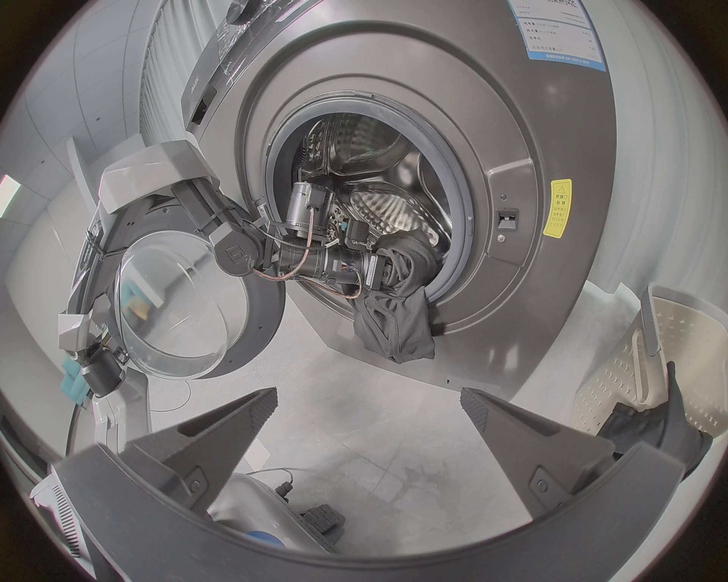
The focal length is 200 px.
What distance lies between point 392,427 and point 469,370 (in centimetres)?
26.3

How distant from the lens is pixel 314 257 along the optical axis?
25.2 cm

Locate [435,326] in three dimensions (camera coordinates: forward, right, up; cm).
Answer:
(32.3, 12.0, -6.3)

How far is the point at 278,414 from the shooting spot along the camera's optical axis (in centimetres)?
56.9

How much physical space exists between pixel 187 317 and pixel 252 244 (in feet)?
0.98

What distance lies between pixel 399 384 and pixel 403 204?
1.689 feet

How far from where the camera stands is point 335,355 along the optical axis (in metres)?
0.69

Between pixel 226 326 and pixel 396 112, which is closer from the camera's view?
pixel 396 112

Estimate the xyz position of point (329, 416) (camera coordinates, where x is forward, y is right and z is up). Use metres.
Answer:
(0.525, -0.107, -0.380)

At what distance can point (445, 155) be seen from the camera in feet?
0.49

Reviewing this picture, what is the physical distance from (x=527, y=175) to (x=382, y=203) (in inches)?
18.08

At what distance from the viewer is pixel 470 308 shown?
10.18 inches

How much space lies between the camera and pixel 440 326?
317 mm

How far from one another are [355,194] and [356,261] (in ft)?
1.30

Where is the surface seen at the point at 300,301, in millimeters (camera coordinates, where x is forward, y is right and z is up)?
(528, -176, -31)

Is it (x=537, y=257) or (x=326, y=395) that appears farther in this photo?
(x=326, y=395)

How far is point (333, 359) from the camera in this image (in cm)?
68.3

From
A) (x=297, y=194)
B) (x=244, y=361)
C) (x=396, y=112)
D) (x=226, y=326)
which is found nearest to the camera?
(x=396, y=112)

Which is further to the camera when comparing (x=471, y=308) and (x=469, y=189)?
(x=471, y=308)

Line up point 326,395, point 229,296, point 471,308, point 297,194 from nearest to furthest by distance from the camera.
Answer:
point 297,194 → point 471,308 → point 229,296 → point 326,395

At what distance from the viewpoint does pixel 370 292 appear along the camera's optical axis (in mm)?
304

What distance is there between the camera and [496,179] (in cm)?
14.2

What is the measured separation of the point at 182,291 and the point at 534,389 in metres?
0.85
